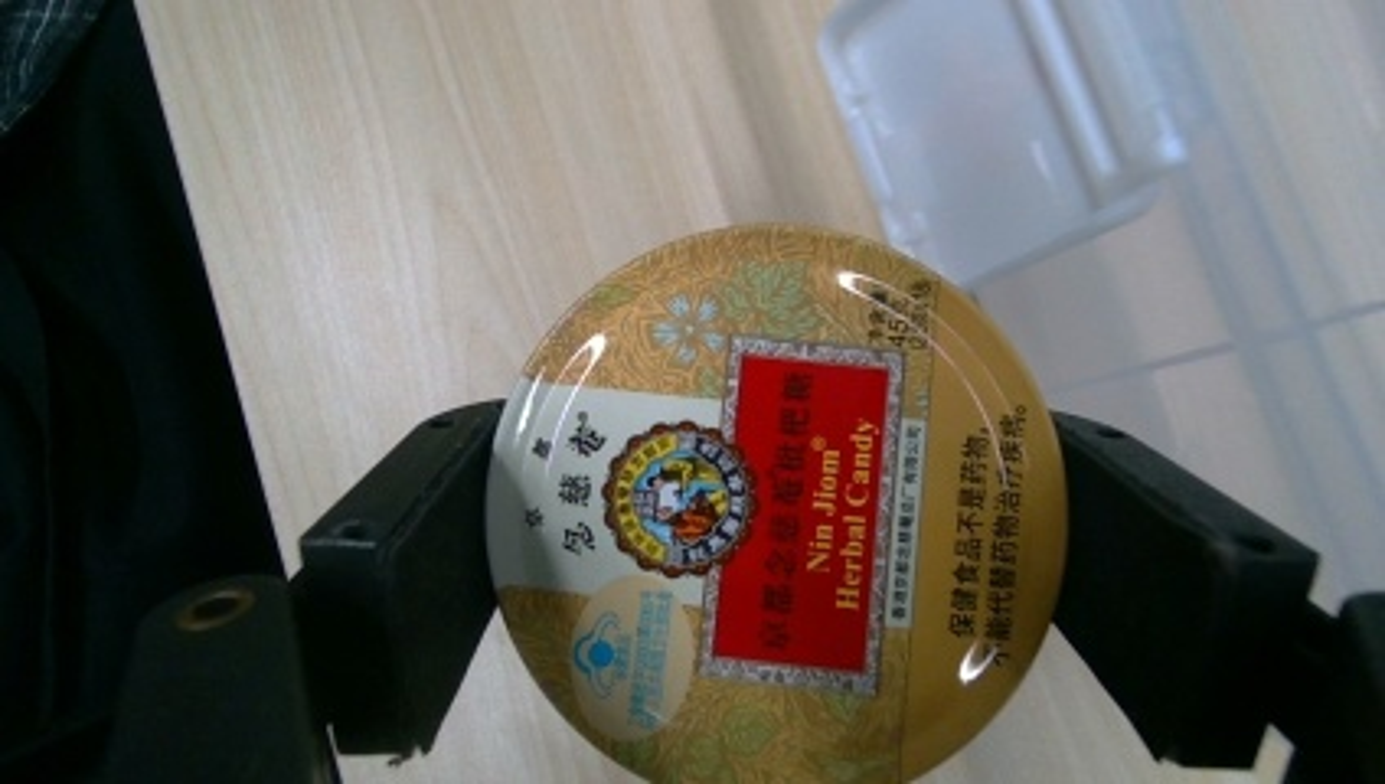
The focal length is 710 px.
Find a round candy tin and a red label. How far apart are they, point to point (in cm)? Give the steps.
Round candy tin: at (775, 514), depth ≈ 8.0 cm
Red label: at (795, 612), depth ≈ 8.0 cm
Offset in the image plane ≈ 1.1 cm
Depth offset = 8.0 - 8.0 = 0.0 cm
Straight-line distance = sqrt(offset in the image plane^2 + depth offset^2) = sqrt(1.1^2 + 0.0^2) = 1.1 cm
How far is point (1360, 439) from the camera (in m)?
0.207
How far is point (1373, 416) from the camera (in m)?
0.208
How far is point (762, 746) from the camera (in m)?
0.080
